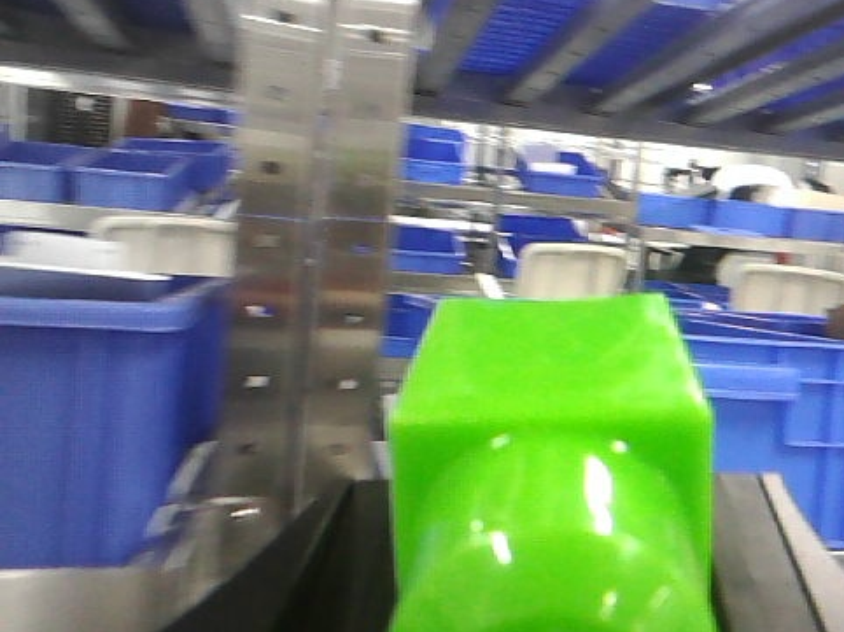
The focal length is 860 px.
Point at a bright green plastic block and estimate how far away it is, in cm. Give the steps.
Location: (547, 414)
Opposite edges: (393, 519), (711, 519)
Span in the image = 711 - 393 = 318 px
True span ≈ 3.2 cm
Distance = focal length * true span / span in the image = 860 * 3.2 / 318 = 8.7 cm
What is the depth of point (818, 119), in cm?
124.3
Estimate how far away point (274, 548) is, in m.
0.098
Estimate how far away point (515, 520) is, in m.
0.075
